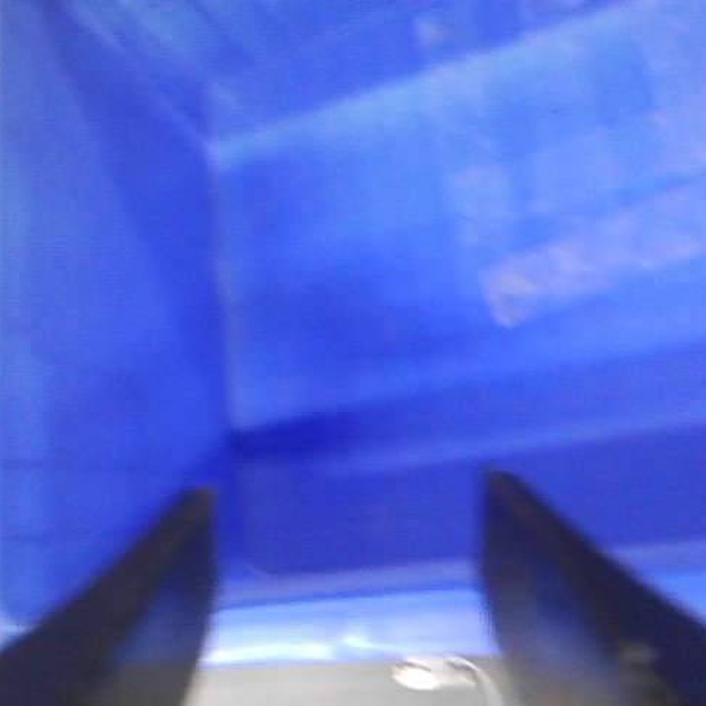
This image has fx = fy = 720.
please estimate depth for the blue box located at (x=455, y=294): 369 millimetres
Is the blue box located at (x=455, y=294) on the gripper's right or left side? right
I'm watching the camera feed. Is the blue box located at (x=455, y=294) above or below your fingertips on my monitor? above
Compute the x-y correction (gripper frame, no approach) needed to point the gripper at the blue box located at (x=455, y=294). right: 58 millimetres, then down: 39 millimetres
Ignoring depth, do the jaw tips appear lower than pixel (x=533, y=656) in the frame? no
